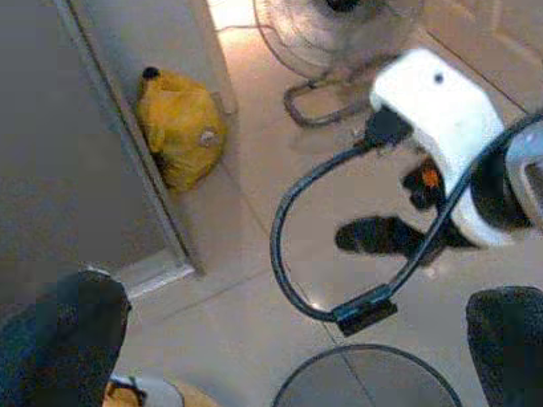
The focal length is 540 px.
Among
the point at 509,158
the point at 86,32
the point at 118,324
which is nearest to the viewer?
the point at 118,324

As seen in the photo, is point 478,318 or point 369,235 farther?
point 369,235

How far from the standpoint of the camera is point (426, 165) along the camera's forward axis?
30.4cm

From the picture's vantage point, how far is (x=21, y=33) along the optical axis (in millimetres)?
843

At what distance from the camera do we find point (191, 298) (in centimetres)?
108.4

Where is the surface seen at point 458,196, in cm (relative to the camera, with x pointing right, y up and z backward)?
(9.6, 0.3, -28.0)

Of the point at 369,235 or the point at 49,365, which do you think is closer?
the point at 49,365

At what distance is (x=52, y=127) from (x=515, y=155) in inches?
32.93

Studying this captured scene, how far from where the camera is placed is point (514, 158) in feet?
0.85

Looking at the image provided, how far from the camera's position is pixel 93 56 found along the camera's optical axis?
898mm

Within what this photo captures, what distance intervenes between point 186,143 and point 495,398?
1221 mm

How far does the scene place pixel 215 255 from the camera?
1153 millimetres

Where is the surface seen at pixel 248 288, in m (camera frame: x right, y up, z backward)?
(-0.046, -0.173, -1.078)

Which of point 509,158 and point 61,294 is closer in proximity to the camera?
point 61,294

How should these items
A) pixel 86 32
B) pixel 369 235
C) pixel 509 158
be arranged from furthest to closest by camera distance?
pixel 86 32, pixel 369 235, pixel 509 158

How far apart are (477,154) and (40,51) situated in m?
0.78

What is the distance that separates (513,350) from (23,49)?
91.8 centimetres

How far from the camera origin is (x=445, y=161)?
11.07 inches

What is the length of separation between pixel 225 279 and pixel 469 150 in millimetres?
866

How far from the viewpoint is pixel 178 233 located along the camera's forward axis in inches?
45.04

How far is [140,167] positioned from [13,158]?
22.2 cm

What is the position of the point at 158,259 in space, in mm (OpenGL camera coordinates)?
(-247, -124, -1168)

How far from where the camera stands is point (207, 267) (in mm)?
1133
